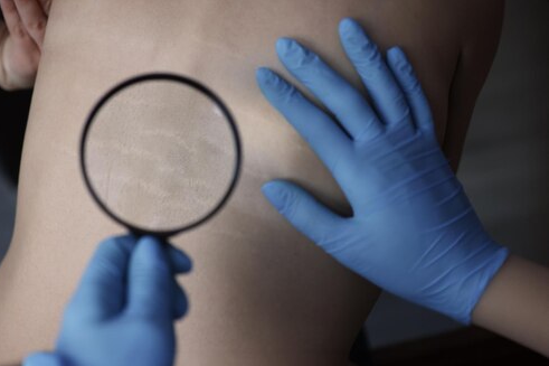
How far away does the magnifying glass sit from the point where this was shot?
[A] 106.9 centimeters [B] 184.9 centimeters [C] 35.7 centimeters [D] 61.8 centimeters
[D] 61.8 centimeters

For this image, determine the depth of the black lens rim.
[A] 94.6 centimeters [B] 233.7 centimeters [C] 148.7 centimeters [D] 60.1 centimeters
[D] 60.1 centimeters

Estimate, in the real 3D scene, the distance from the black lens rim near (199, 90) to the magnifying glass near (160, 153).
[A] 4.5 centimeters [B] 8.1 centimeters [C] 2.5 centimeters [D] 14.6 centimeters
[A] 4.5 centimeters

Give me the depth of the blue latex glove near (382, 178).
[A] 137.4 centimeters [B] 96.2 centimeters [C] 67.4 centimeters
[C] 67.4 centimeters

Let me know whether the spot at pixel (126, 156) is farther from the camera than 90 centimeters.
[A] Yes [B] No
[B] No

